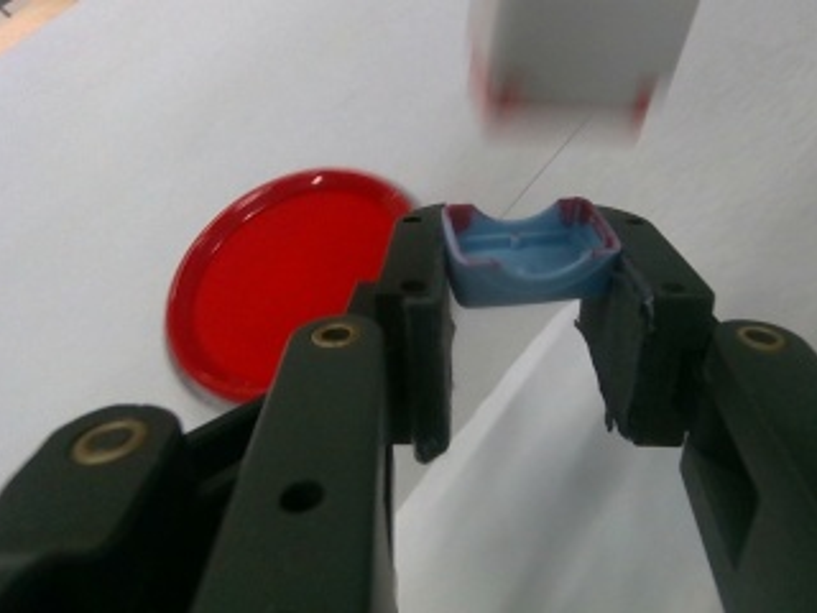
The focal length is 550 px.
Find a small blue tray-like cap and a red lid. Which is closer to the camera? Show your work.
Small blue tray-like cap: at (509, 277), depth: about 8.8 cm
Red lid: at (279, 261), depth: about 15.7 cm
Comparison: 8.8 < 15.7
Closer to the camera: small blue tray-like cap
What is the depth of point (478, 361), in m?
0.144
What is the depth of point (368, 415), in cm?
6.1
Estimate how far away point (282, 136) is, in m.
0.206
